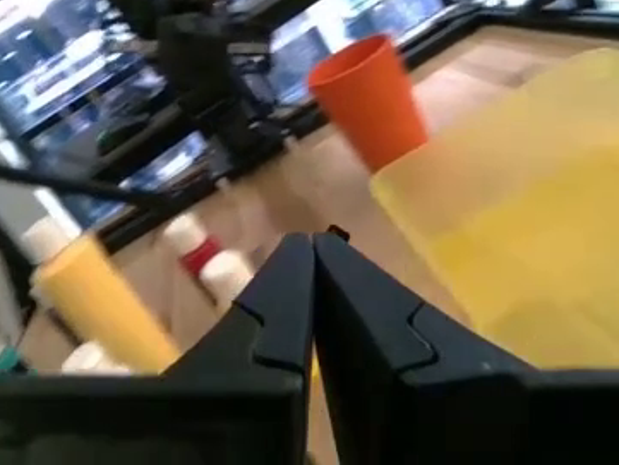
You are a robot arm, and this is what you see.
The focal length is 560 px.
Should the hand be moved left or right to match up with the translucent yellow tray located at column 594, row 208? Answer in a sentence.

Measured against the claw, the translucent yellow tray lies right.

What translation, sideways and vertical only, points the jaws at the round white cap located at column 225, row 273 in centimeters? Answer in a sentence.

Lining up the fingers on the round white cap located at column 225, row 273 means moving them 3.5 cm left and 12.3 cm down.

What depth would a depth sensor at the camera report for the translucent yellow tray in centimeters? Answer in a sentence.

The translucent yellow tray appears at a camera distance of 35.1 cm.

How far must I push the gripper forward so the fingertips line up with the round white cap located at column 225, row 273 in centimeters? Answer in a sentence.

Measured along the approach axis, the fingertips are short of the round white cap located at column 225, row 273 by 18.6 cm.

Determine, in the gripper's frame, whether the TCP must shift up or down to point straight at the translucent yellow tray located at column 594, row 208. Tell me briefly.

Move down.

